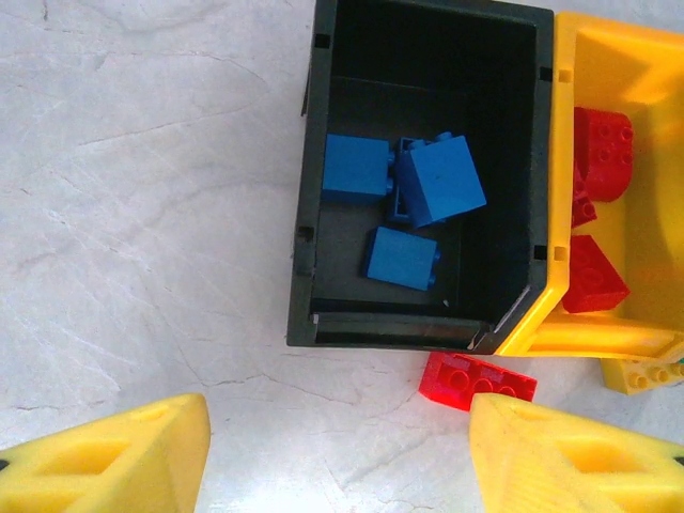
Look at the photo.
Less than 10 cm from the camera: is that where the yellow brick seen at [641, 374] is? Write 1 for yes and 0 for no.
0
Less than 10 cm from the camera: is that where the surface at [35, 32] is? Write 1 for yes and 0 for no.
0
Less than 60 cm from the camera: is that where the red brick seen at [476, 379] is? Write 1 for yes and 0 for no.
1
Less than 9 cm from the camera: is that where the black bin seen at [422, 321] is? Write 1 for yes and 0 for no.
0
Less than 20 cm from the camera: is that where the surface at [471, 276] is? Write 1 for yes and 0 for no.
0
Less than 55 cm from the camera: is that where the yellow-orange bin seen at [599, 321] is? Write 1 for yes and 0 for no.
1
